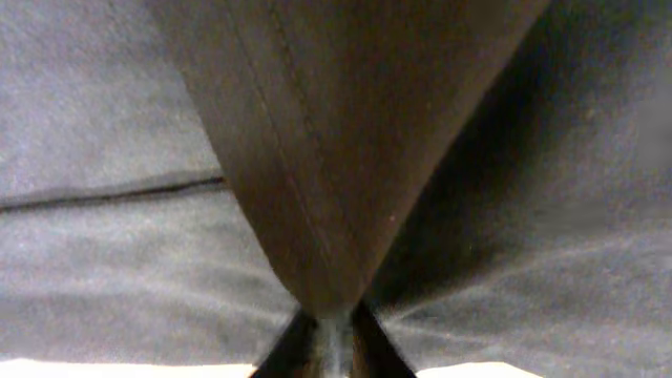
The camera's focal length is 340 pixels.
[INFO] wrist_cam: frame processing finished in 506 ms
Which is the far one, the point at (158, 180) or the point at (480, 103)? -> the point at (158, 180)
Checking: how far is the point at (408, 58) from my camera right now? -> 7.4cm
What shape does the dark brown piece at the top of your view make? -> A wedge narrowing downwards.
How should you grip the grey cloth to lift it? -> Pinch a fold and lift slowly.
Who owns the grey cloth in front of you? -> I can't tell from the photo who owns it.
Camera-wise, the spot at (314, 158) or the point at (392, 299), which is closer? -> the spot at (314, 158)
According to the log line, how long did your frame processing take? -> The frame processing took 506 ms.
